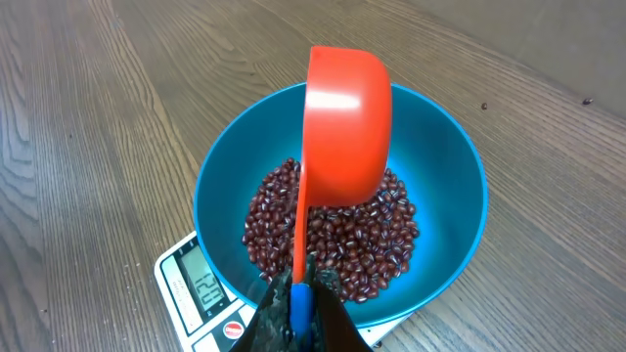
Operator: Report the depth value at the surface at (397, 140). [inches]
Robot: The camera is 9.6 inches from the surface at (397, 140).
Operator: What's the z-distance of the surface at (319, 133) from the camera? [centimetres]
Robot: 10.2 centimetres or so.
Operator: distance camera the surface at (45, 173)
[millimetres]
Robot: That's 359 millimetres.
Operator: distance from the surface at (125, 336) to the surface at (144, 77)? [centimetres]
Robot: approx 33.6 centimetres
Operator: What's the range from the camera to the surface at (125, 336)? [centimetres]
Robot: I'd say 24.8 centimetres.
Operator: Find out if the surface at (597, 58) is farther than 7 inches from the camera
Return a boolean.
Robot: true
